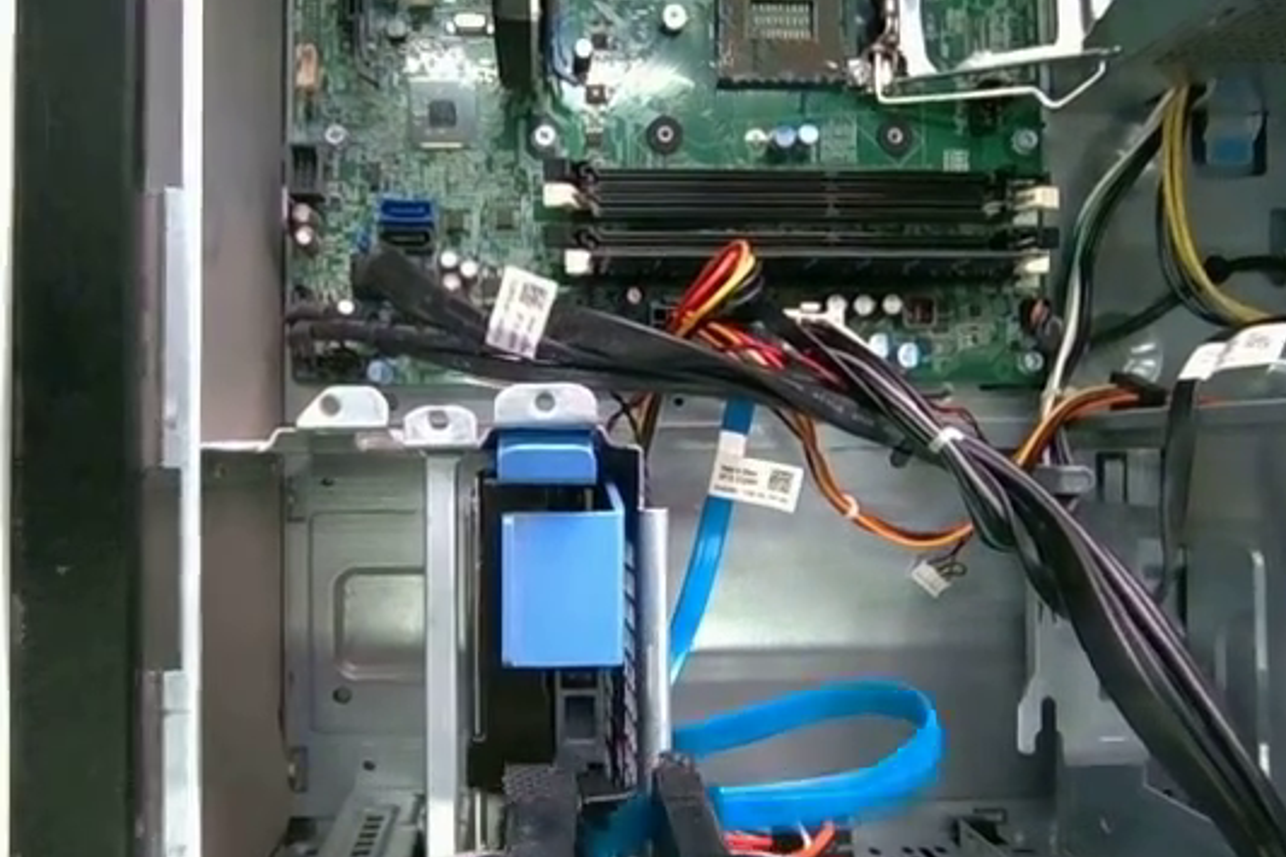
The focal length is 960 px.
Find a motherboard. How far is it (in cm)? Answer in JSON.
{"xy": [585, 59], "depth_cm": 30.4}
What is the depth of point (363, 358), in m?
0.296
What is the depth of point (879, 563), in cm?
32.2
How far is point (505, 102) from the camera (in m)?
0.306
